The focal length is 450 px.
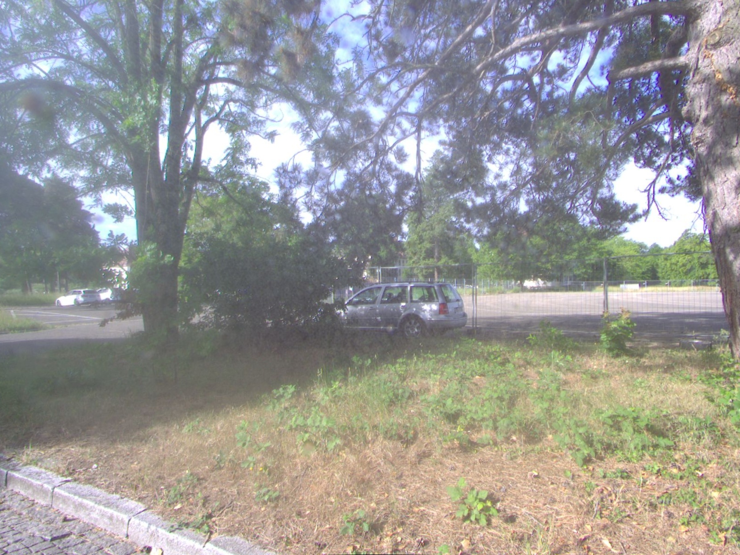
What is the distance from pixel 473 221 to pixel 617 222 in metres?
4.22

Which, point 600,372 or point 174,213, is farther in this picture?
point 174,213

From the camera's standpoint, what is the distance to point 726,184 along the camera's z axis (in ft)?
15.7

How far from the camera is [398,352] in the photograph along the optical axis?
29.7 ft

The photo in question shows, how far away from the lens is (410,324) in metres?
11.3

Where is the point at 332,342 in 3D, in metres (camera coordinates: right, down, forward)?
(-0.76, 1.27, 9.17)

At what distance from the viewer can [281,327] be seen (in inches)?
374

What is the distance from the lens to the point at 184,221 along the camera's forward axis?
30.9ft

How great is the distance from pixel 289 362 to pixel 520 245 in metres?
7.03

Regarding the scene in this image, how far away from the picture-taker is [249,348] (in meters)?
9.34

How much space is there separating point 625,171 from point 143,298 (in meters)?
9.15

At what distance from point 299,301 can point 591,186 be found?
7.30 m

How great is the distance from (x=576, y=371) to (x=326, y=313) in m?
4.75

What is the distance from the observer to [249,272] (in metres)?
7.77

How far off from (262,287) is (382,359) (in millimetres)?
2713

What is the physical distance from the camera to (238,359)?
8326mm

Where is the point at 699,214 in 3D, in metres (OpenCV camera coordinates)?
(7.71, -1.42, 10.56)

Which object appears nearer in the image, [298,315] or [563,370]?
[563,370]

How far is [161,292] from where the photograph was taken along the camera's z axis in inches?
227

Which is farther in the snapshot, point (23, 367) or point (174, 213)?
point (174, 213)

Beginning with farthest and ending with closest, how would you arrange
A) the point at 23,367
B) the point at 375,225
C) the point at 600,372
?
the point at 375,225 → the point at 23,367 → the point at 600,372

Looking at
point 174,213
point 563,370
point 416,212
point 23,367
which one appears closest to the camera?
point 563,370

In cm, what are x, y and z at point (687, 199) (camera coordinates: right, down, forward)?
(785, -184, 1114)
